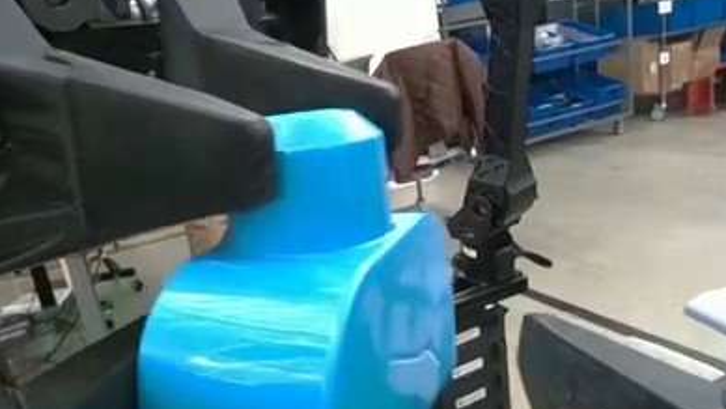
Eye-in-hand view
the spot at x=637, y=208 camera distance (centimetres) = 376
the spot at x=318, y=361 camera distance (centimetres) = 8
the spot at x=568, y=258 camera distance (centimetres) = 315
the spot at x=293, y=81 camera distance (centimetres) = 12
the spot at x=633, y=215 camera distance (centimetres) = 362
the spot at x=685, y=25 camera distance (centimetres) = 581
